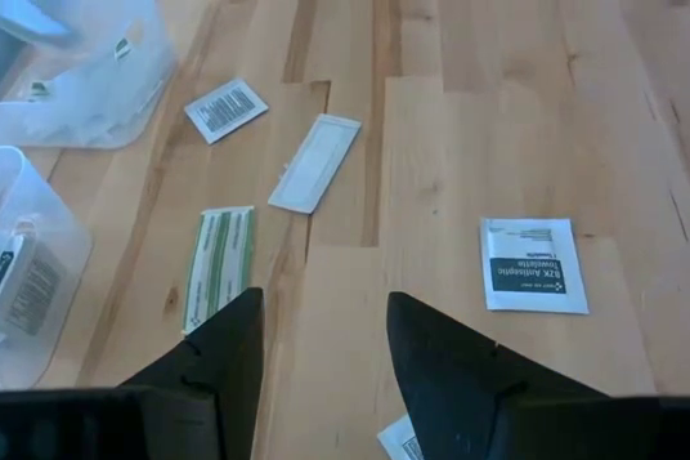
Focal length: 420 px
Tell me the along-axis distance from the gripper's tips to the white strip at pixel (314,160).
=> 0.206 m
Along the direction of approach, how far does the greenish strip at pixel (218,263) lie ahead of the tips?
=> 0.153 m
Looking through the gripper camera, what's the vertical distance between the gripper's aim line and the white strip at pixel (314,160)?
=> Up 0.003 m
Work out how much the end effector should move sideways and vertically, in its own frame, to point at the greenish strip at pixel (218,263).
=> Left 0.059 m and down 0.055 m
